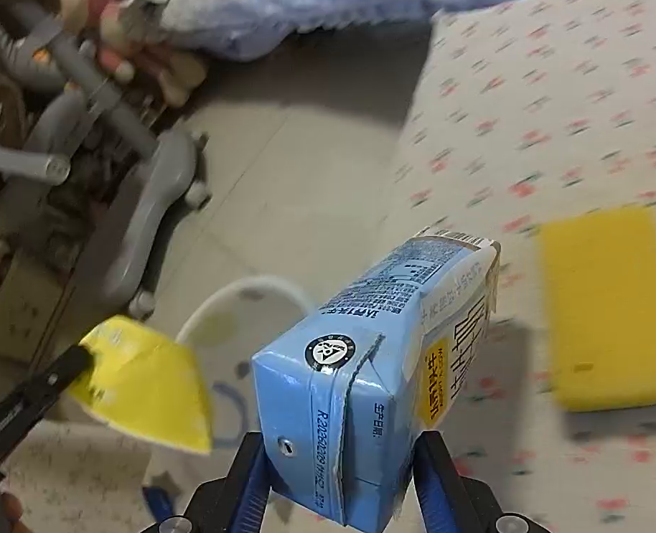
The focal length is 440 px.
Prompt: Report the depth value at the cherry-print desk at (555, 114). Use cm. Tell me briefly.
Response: In this image, the depth of the cherry-print desk at (555, 114) is roughly 24.6 centimetres.

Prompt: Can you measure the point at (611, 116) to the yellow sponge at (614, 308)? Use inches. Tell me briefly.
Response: Going straight from the point at (611, 116) to the yellow sponge at (614, 308) covers 5.7 inches.

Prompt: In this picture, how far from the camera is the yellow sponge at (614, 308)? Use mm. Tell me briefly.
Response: The estimated depth of the yellow sponge at (614, 308) from the camera is 150 millimetres.

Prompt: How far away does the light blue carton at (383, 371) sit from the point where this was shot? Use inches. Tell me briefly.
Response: From the viewpoint of this photo, the light blue carton at (383, 371) is 3.5 inches away.

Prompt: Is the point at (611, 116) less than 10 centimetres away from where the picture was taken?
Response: Nope.

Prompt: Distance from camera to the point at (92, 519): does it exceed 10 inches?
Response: Yep.

